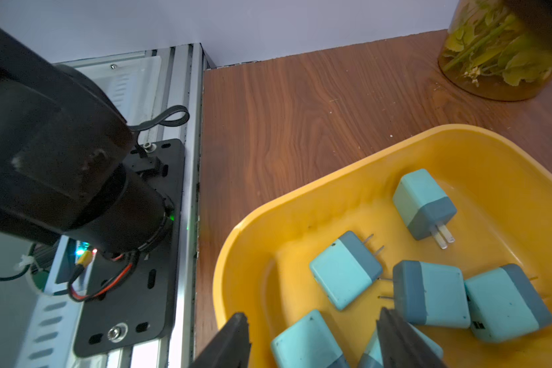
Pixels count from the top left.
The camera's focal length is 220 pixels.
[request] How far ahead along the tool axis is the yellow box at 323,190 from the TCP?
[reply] About 9.7 centimetres.
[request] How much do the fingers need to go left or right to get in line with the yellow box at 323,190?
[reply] About 1.2 centimetres right, I think.
